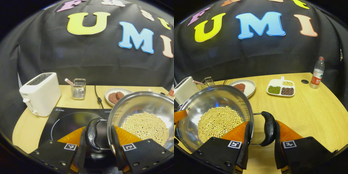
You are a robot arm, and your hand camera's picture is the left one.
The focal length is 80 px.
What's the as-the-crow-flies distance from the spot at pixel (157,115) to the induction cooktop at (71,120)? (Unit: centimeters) Best guess: 32.7 cm.
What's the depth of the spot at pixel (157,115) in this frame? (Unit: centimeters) About 17.4 cm.
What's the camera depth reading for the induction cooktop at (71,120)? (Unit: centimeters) That's 26.3 cm.
